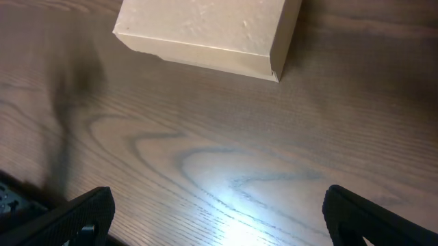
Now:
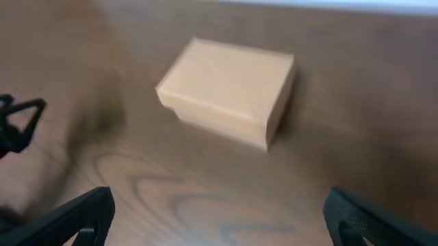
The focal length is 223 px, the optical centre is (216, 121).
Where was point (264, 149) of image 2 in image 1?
[274, 80]
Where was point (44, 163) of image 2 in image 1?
[41, 136]
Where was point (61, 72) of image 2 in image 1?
[18, 25]
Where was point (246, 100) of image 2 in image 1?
[234, 24]
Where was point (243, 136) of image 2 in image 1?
[244, 70]
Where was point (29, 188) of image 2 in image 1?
[38, 163]
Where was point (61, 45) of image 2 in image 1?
out of view
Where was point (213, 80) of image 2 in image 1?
[184, 0]
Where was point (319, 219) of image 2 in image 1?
[350, 160]
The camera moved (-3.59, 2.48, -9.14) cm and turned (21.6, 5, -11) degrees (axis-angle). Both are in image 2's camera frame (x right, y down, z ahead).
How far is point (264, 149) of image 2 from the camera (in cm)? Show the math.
In image 1: (274, 80)
Lens distortion: small
Without the rotation = (274, 80) rotated by (-21.6, -5, 11) degrees = (253, 175)
Disparity in y = 175 − 149 = 26 px
Pixels from centre = 175 − 121 = 54 px
Depth = (focal length × move down − pixels from centre × move ahead) ÷ disparity = (223 × 2.48 − 54 × (-9.14)) ÷ 26 = (553.04 − (-493.56)) ÷ 26 = 1046.6 ÷ 26 = 40.3 cm
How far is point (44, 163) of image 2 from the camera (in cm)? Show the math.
In image 1: (41, 136)
Lens distortion: small
Without the rotation = (41, 136) rotated by (-21.6, -5, 11) degrees = (-16, 188)
Disparity in x = -16 − 44 = -60 px
Pixels from centre = -16 − 216 = -232 px
Depth = (focal length × move right − pixels from centre × move ahead) ÷ disparity = (223 × (-3.59) − (-232) × (-9.14)) ÷ (-60) = (-800.57 − 2120.48) ÷ (-60) = -2921.05 ÷ (-60) = 48.7 cm
